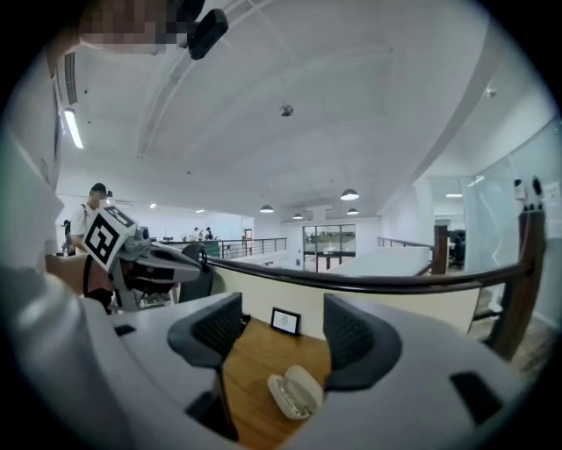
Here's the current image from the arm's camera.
pixel <390, 127>-to-pixel <245, 170> depth gap	2.30 m.
measured depth of pixel <178, 204>	3.62 m.
measured distance pixel <372, 150> to pixel <245, 170>	4.08 m.
Euclidean distance pixel <390, 127> to pixel <178, 204>	6.10 m.
range to pixel <372, 150>	3.07 m.
range pixel <206, 141> to pixel <321, 326>	4.07 m.
